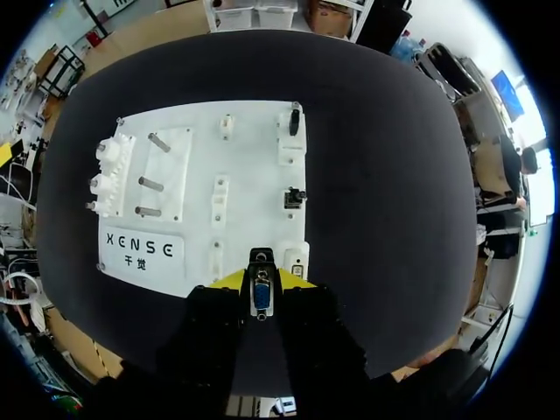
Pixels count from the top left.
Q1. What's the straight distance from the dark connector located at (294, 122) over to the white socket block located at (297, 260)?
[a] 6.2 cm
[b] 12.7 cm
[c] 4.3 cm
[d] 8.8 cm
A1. b

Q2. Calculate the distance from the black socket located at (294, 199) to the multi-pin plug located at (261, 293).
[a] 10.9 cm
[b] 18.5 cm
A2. a

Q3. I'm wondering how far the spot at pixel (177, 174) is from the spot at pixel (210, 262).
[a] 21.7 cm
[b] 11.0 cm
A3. b

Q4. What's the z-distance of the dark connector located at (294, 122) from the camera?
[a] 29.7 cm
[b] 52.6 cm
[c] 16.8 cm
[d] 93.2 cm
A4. c

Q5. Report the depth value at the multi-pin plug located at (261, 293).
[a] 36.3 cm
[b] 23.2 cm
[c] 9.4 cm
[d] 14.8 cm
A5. c

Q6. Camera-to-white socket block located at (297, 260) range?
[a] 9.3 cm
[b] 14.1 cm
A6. b

